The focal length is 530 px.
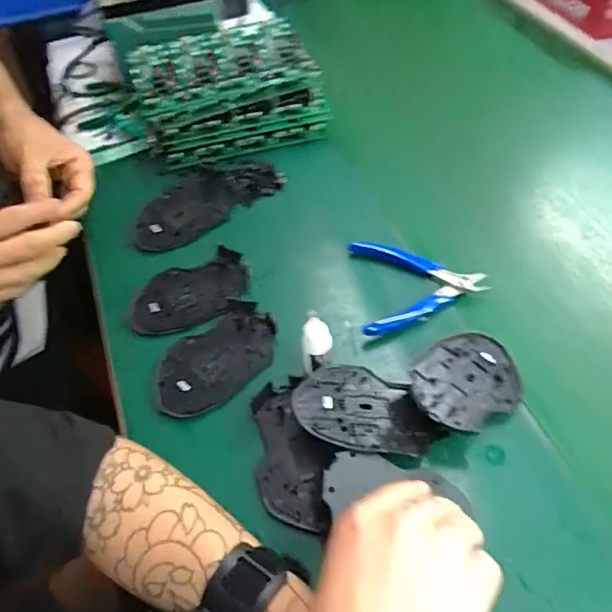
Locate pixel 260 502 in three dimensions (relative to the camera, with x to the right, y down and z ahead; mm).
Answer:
(-33, 142, 386)

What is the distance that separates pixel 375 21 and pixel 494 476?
797 mm

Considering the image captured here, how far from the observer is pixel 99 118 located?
2.253ft

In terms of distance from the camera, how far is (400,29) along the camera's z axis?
2.994 feet

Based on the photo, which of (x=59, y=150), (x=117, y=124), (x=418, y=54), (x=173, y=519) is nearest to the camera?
(x=173, y=519)

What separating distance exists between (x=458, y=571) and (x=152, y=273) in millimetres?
383

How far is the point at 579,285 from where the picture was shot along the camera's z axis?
50.1 centimetres

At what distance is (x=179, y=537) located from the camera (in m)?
0.314

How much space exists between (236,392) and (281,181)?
263mm

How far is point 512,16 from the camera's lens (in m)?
0.872

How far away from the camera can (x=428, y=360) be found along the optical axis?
42.1 centimetres

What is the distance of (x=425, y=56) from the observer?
92.0 cm

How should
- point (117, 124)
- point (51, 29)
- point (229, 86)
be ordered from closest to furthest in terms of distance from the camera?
point (229, 86)
point (117, 124)
point (51, 29)

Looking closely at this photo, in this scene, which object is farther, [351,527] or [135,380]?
[135,380]

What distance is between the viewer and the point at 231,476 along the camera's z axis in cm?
39.7

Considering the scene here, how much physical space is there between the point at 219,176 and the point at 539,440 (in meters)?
0.411

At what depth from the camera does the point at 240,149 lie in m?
0.634

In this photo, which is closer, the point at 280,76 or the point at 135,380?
the point at 135,380

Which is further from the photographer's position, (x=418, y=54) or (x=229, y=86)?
(x=418, y=54)

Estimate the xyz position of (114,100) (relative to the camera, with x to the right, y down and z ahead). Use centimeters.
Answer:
(-25.2, -27.1, 70.6)

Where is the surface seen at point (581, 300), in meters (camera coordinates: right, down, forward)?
(0.253, -0.005, 0.491)

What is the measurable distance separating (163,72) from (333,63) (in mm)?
430

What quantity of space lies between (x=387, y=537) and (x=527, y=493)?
0.170 m
